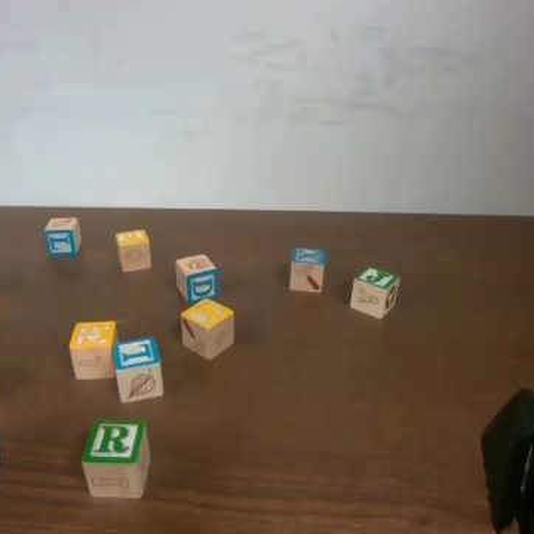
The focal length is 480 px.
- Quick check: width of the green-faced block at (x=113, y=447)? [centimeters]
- ~3.0 centimeters.
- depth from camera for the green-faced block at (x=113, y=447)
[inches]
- ~10.5 inches.
